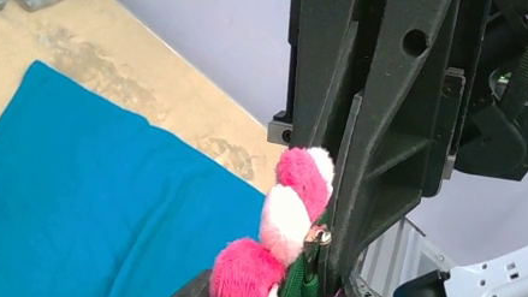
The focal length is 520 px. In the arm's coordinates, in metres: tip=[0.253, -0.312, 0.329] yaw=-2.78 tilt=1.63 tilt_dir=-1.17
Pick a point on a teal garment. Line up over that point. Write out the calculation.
Teal garment: at (96, 213)
Spot straight below the gripper: (282, 280)
Gap right in the image ~ -0.023 m
Gap up in the image ~ 0.255 m
Image right, in the arm's axes = (cos(yaw), sin(yaw)) = (cos(-2.78), sin(-2.78)) = (-0.935, -0.354)
Image up, in the arm's axes = (-sin(yaw), cos(yaw)) = (0.354, -0.935)
Move = gap right * image right + gap up * image up = -0.023 * (-0.935, -0.354) + 0.255 * (0.354, -0.935) = (0.112, -0.230) m
Goal = tip + move = (0.253, -0.312) + (0.112, -0.230) = (0.365, -0.542) m
Length of the move = sqrt(0.112**2 + (-0.230)**2) = 0.256 m
Lined up before moving (within 0.02 m)? 0.256 >= 0.02, so no
